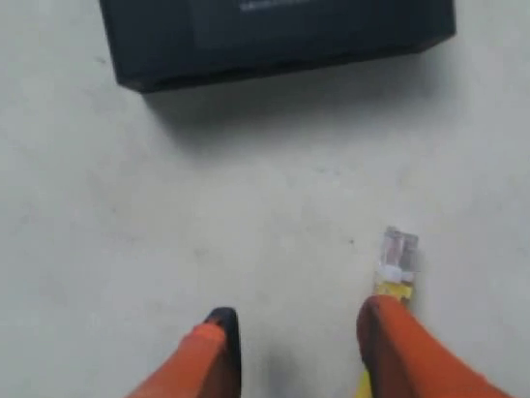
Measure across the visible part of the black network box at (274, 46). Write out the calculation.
Physical size: about 8.2 cm
Opposite edges: (110, 46), (429, 46)
Size in the image = 429 - 110 = 319 px
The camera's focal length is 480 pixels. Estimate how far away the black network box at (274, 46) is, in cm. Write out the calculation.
Distance from the camera = focal length * physical size / size in the image = 480 * 8.2 / 319 = 12.3 cm
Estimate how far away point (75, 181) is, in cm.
14.0
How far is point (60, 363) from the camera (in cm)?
14.9
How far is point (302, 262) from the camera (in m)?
0.150
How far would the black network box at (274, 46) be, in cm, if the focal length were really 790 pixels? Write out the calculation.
Distance from the camera = focal length * physical size / size in the image = 790 * 8.2 / 319 = 20.3 cm
